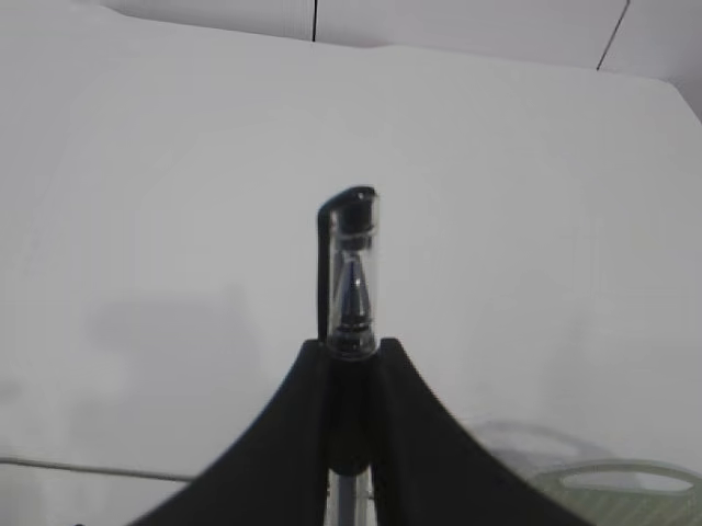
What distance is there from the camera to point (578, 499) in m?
0.278

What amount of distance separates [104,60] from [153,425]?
46.5 cm

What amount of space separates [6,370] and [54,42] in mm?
451

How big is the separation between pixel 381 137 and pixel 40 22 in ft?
1.508

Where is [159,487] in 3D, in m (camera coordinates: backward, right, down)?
(-0.323, -0.115, 0.146)

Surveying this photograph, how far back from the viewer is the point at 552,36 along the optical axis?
722mm

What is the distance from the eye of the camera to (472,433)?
1.209 feet

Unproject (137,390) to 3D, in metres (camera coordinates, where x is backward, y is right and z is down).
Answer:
(-0.363, -0.144, 0.100)

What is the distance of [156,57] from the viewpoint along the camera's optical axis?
2.135 feet

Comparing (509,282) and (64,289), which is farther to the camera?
(509,282)

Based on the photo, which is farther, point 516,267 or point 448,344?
point 516,267

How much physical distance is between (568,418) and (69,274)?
38.8 cm

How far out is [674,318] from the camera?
0.458 m

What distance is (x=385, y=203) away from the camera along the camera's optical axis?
20.36 inches

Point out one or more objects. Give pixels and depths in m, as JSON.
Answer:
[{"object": "pen", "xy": [349, 287], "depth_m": 0.107}]

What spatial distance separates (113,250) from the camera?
0.443 m

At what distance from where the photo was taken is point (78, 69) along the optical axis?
615 mm

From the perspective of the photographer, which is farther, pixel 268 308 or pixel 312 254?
pixel 312 254
